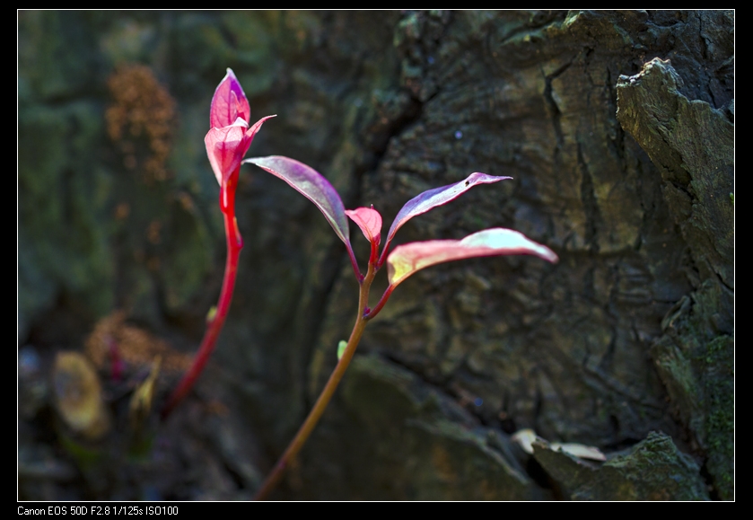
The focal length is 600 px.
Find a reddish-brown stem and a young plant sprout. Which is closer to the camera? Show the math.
Reddish-brown stem: pixel (223, 300), depth: about 15.9 cm
Young plant sprout: pixel (330, 202), depth: about 13.0 cm
Compare the depths: 13.0 < 15.9
Answer: young plant sprout
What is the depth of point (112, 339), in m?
0.198
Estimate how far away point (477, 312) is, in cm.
16.9
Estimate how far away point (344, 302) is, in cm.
18.3
